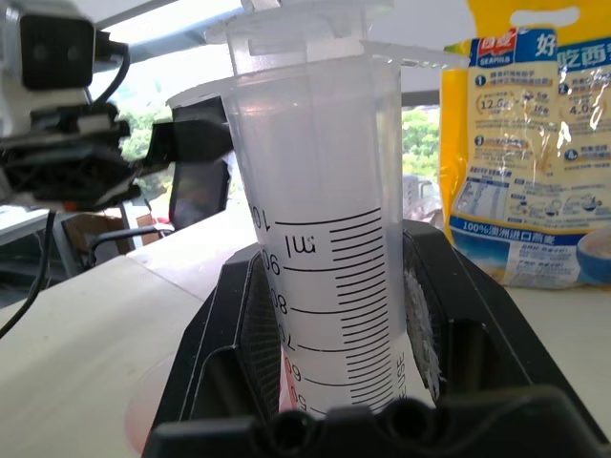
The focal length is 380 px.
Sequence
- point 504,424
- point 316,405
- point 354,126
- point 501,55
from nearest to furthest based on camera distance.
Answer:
point 504,424 → point 354,126 → point 316,405 → point 501,55

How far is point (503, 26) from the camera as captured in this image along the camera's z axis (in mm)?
318

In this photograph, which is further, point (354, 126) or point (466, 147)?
point (466, 147)

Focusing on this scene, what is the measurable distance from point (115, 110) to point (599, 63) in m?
0.36

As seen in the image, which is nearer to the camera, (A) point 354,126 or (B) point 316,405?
(A) point 354,126

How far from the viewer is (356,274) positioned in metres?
0.08

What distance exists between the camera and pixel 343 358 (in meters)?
0.09

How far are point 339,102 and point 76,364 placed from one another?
393 millimetres

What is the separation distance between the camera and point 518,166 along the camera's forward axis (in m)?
0.33

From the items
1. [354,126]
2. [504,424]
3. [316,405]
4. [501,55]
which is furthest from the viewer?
[501,55]

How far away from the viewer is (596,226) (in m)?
0.33

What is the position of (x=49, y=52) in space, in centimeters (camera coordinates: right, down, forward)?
(-11.3, -8.0, 16.6)

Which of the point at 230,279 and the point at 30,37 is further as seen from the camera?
the point at 30,37

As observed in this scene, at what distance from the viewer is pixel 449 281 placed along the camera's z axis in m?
0.07

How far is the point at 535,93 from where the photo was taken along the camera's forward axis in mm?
315

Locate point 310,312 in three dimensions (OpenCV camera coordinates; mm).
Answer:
(2, 19, 84)

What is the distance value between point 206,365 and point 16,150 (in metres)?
0.18

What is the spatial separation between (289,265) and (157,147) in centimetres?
15.9

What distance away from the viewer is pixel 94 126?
0.18 m

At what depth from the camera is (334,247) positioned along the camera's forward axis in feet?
0.25

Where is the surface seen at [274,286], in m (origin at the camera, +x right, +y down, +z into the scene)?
(-0.006, 0.014, 0.088)

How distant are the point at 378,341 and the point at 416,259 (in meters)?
0.02

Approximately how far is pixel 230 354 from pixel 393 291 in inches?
1.65
